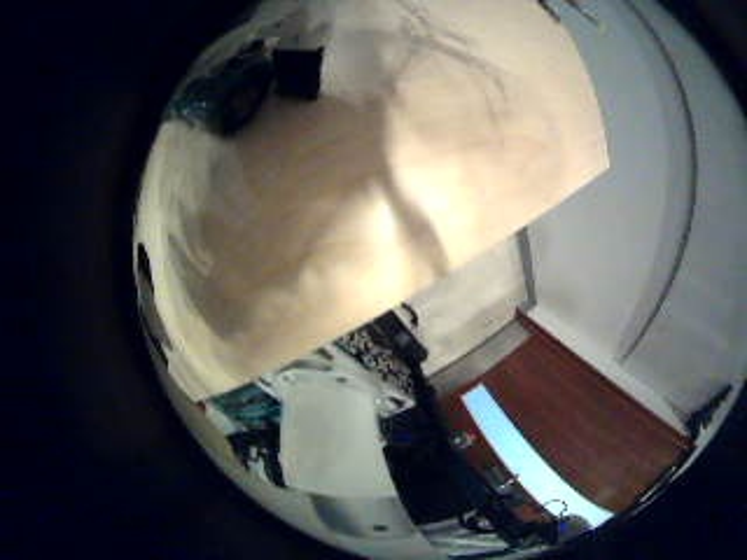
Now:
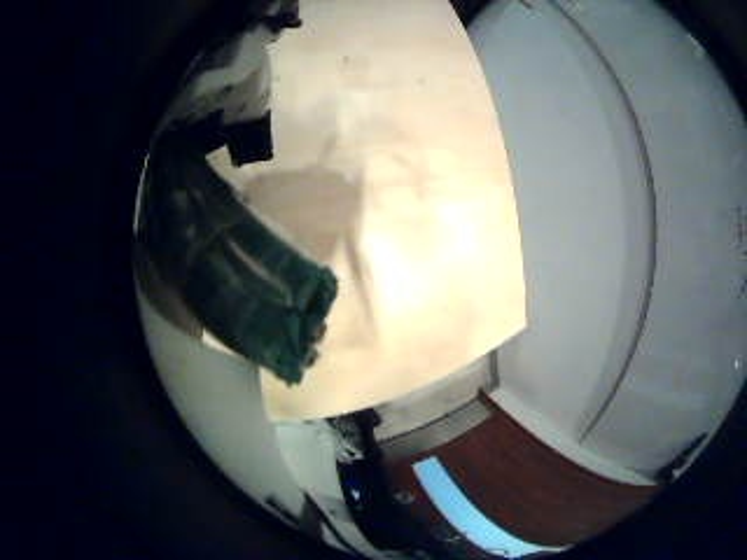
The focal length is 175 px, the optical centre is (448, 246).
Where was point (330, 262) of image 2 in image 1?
[337, 12]
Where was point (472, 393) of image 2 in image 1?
[510, 314]
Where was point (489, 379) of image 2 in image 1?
[525, 298]
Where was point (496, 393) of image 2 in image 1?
[533, 311]
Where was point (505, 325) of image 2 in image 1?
[590, 151]
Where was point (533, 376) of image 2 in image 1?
[572, 289]
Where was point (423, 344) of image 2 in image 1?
[502, 132]
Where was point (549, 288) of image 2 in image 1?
[588, 183]
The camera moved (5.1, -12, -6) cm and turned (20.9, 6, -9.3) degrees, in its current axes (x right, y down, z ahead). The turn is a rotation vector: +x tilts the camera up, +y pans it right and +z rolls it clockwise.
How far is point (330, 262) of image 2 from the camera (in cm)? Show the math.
Same point in image 1: (337, 12)
Lens distortion: too large to triangulate
Depth ~ 12.0 cm
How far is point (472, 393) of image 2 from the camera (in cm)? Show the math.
Same point in image 1: (510, 314)
Lens distortion: too large to triangulate
Depth ~ 117.3 cm
